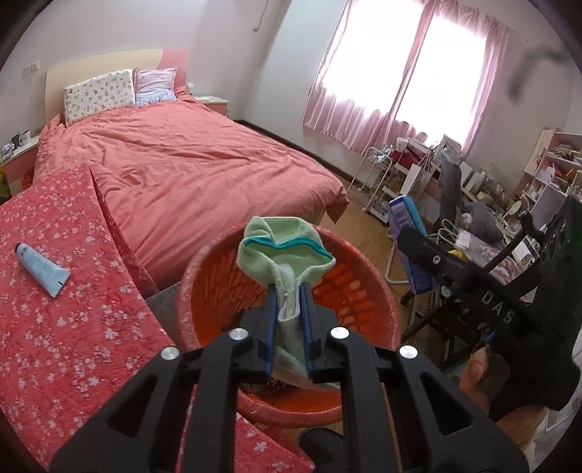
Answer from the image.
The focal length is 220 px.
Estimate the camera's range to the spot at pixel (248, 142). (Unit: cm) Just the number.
119
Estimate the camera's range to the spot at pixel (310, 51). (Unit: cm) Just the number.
191
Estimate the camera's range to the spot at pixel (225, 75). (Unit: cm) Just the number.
211
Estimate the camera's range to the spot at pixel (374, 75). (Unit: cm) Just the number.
165
